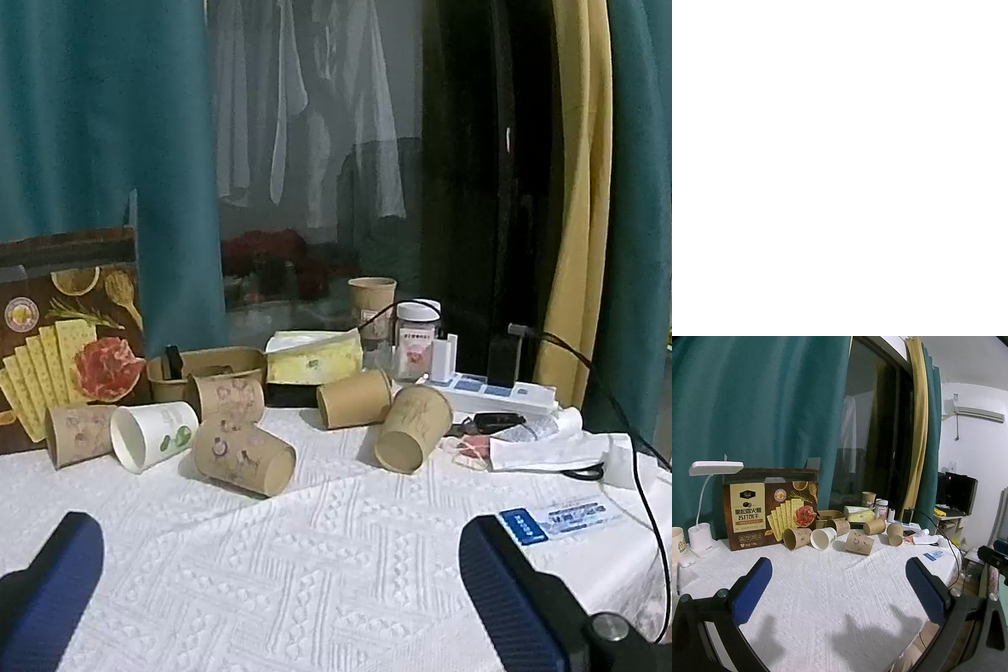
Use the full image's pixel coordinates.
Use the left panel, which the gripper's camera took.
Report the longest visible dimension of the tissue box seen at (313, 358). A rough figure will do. Roughly 126mm.
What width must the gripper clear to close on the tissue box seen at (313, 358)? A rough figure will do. Roughly 77mm.
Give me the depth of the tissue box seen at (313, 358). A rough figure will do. 682mm or so.
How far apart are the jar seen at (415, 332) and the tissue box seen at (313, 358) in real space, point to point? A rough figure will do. approx 176mm
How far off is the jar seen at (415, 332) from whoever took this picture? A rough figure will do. Roughly 750mm.
